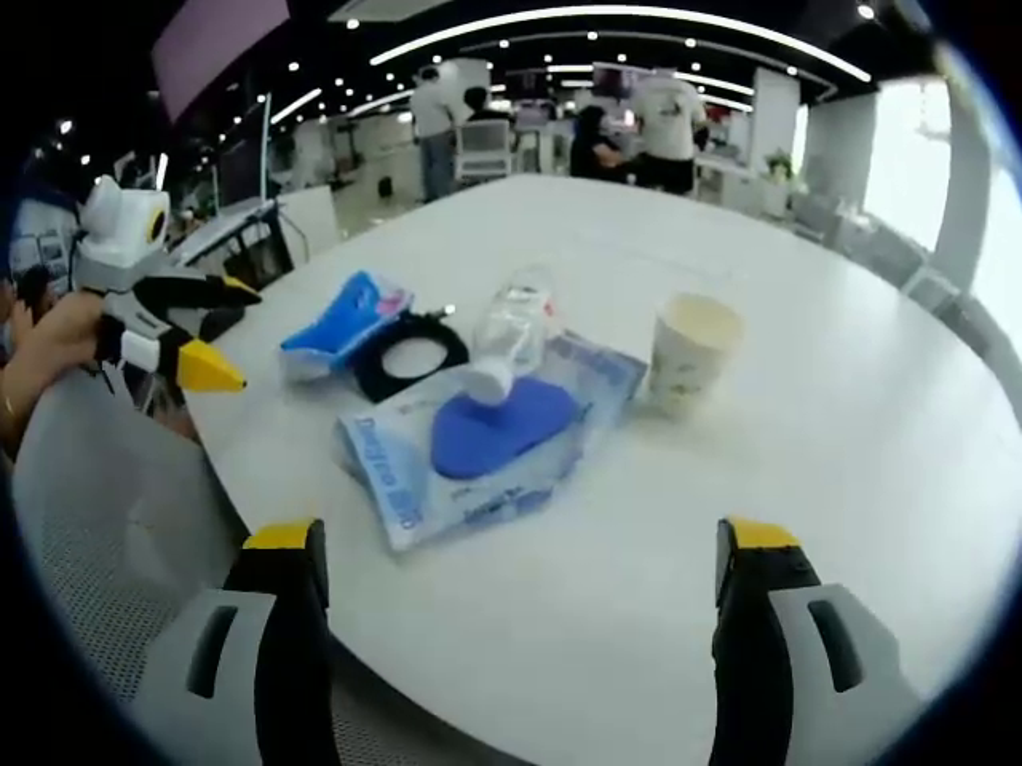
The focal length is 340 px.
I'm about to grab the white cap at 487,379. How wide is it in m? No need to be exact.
Close to 0.03 meters.

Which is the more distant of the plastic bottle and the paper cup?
My answer is the plastic bottle.

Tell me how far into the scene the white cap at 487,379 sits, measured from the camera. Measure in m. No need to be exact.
0.22 meters, roughly.

